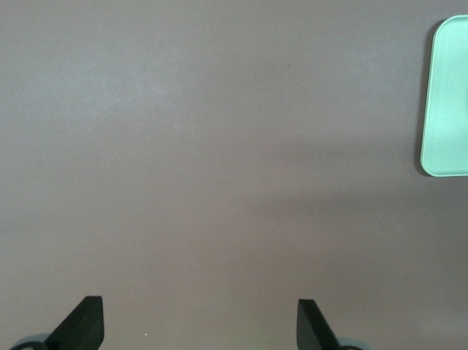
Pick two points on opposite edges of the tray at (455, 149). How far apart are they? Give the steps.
Physical size ≈ 26.9 cm
Edge pixels: (455, 16), (455, 175)
Size in pixels = 175 − 16 = 159 px
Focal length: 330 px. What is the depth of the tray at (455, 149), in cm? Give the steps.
Distance from the camera = focal length × physical size / size in pixels = 330 × 26.9 / 159 = 55.8 cm
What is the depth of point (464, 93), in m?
0.567
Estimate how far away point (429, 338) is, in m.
0.684
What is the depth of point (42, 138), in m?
0.593
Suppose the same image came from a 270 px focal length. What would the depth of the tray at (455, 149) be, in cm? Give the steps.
Distance from the camera = focal length × physical size / size in pixels = 270 × 26.9 / 159 = 45.7 cm
